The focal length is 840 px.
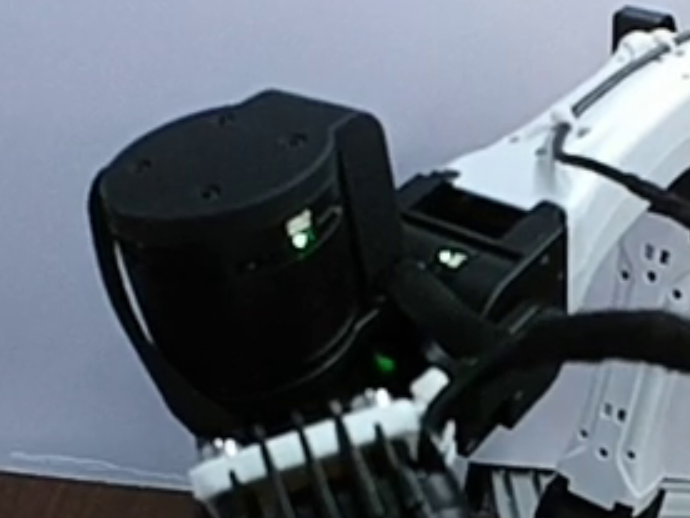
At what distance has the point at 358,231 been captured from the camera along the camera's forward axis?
215 millimetres

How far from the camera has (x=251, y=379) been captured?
19.8 cm

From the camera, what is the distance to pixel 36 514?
0.686 m

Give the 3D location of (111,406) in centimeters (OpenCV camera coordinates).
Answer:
(-22.5, 13.4, 77.6)

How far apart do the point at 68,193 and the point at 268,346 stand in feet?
1.871

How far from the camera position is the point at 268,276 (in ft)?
0.606

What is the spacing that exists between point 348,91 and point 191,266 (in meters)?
0.512

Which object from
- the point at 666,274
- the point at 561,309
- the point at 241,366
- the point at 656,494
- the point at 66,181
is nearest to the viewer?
the point at 241,366

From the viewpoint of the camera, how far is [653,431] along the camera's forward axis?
0.485 meters

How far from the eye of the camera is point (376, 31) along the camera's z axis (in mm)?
656

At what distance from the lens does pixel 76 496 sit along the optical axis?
71.7cm

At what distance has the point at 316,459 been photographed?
0.114 metres

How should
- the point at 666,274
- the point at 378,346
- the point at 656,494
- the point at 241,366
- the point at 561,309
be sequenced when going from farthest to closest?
the point at 656,494, the point at 666,274, the point at 561,309, the point at 378,346, the point at 241,366

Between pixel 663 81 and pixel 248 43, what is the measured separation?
38.7 cm

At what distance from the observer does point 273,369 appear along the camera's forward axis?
0.198 m

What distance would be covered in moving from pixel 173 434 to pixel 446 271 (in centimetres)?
57.8

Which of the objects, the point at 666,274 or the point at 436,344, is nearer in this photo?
the point at 436,344

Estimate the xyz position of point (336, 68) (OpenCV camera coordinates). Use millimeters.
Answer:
(-9, -152, 667)

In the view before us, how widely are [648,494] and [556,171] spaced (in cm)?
28.8

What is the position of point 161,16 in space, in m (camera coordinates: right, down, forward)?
(-0.152, -0.197, 0.660)

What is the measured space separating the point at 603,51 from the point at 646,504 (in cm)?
36.0

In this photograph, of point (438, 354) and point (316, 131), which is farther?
point (438, 354)

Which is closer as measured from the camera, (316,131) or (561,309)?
(316,131)
